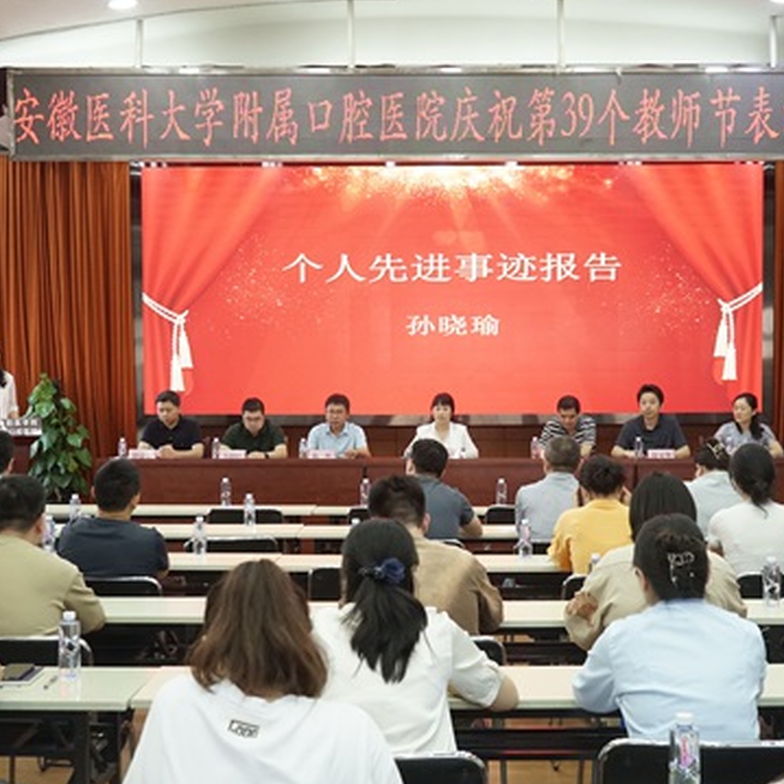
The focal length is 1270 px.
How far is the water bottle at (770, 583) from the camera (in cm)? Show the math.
Endpoints: (771, 556), (771, 603)
Physical size ≈ 17.4 cm
Size in pixels = 603 - 556 = 47 px
Depth = focal length × physical size / size in pixels = 1270 × 17.4 / 47 = 470.2 cm
